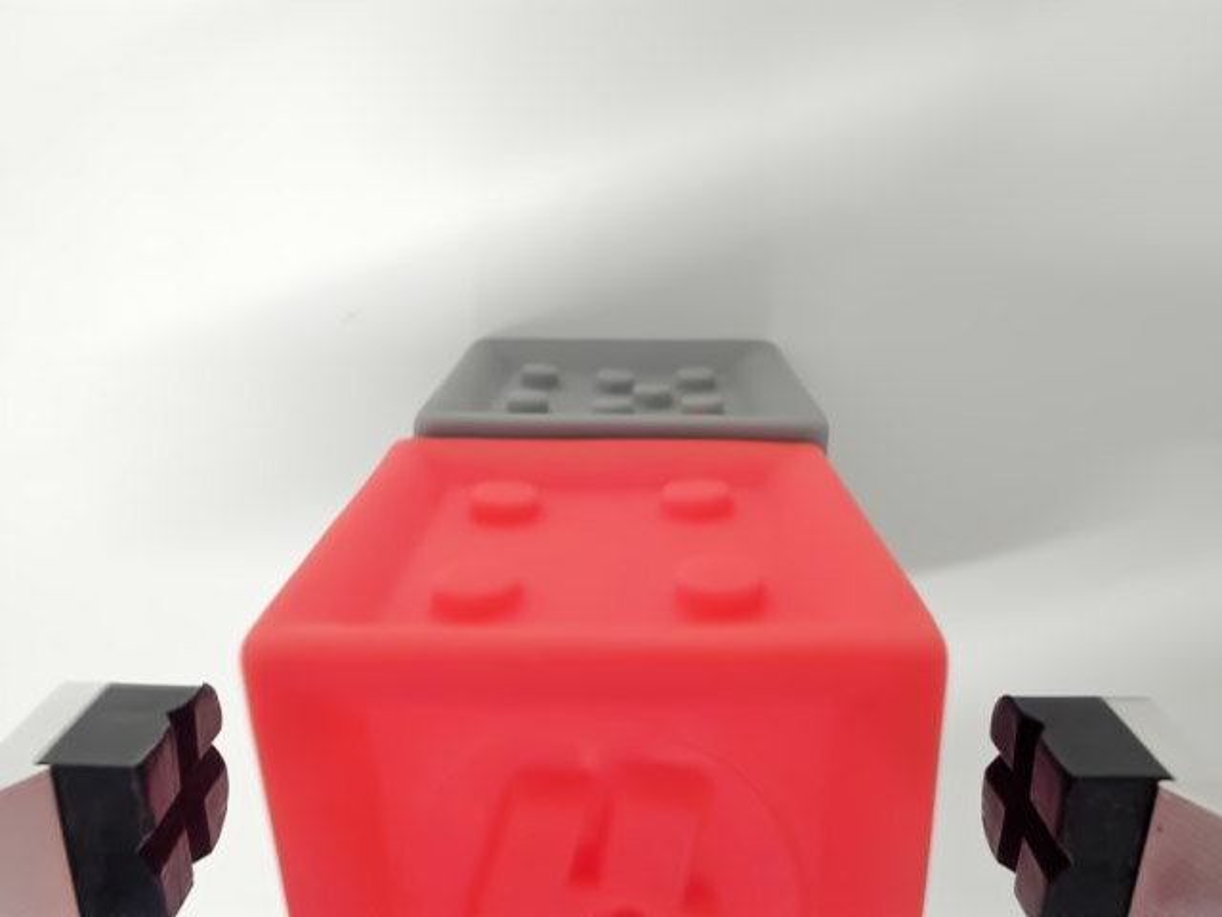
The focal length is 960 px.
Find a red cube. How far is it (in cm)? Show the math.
Position in the image: (566, 677)
Edge pixels: (247, 678), (944, 678)
Apparent span = 944 - 247 = 697 px
Actual span ≈ 5.3 cm
Distance from the camera = focal length × actual span / apparent span = 960 × 5.3 / 697 = 7.3 cm
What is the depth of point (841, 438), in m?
0.18
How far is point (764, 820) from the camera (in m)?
0.08
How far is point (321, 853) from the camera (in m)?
0.08
